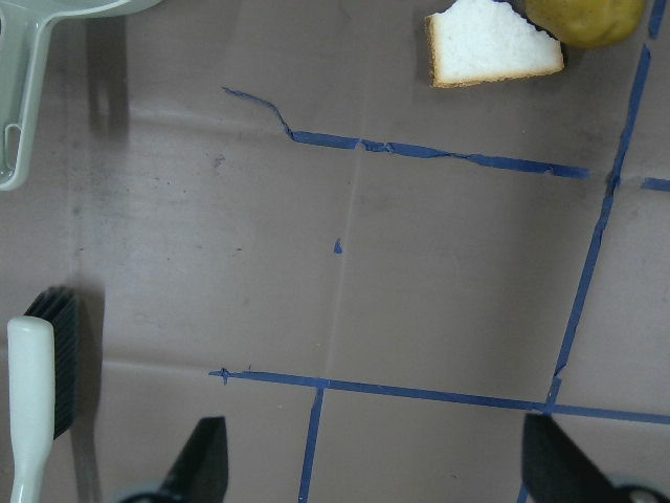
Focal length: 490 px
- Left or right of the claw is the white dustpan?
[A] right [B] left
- [B] left
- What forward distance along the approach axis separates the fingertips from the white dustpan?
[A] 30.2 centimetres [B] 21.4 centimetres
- [B] 21.4 centimetres
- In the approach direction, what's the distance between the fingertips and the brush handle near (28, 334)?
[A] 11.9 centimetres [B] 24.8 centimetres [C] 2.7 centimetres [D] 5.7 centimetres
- [B] 24.8 centimetres
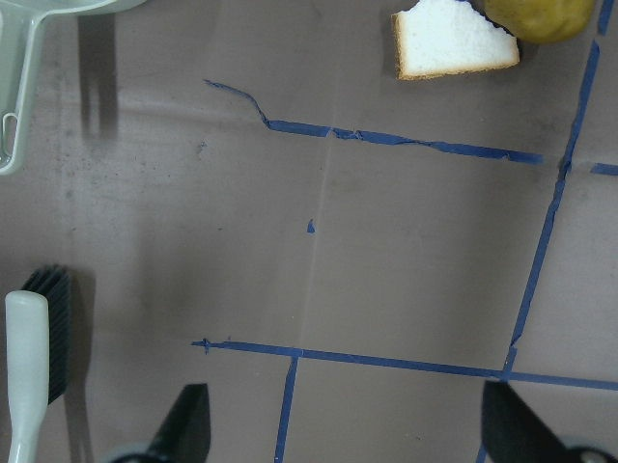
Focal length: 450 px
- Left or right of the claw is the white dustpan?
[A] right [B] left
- [B] left
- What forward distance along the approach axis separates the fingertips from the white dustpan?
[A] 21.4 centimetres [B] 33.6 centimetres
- [A] 21.4 centimetres
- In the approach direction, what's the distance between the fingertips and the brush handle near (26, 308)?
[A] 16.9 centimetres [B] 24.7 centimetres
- [B] 24.7 centimetres
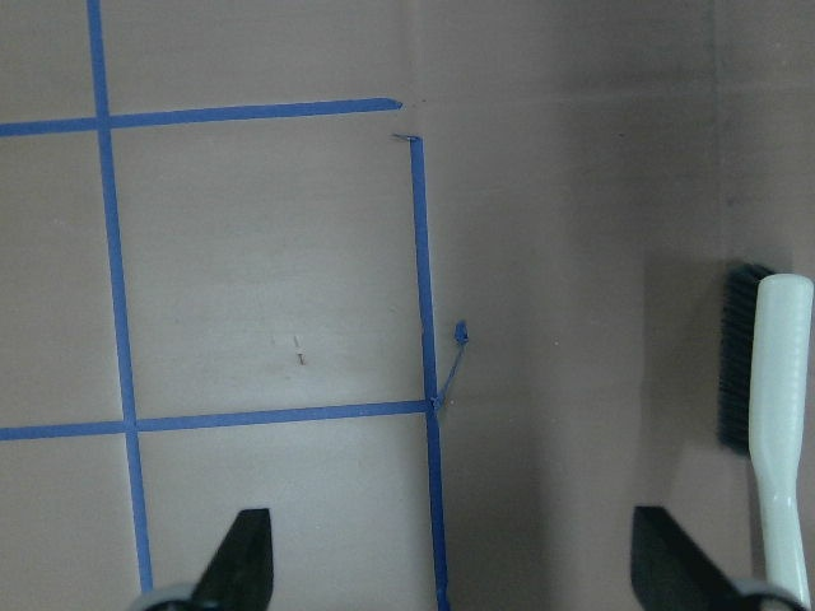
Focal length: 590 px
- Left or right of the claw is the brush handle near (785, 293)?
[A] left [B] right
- [B] right
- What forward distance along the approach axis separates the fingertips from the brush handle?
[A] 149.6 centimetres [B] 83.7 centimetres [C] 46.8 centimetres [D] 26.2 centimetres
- [D] 26.2 centimetres
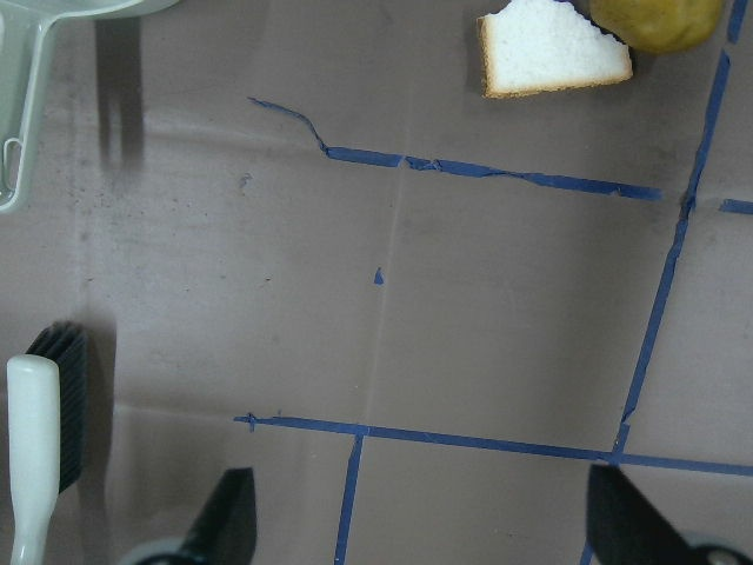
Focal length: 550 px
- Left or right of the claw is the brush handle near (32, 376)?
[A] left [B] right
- [A] left
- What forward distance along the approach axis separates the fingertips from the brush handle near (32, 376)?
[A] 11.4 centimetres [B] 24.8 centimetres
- [B] 24.8 centimetres
